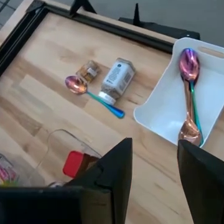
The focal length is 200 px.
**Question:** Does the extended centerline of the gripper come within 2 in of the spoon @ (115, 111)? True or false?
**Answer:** false

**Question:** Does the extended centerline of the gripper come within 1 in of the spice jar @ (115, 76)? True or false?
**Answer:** false

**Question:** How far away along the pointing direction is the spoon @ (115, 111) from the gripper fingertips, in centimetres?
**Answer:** 35.9 cm

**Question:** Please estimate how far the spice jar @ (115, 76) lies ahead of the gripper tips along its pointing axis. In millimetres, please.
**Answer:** 376 mm

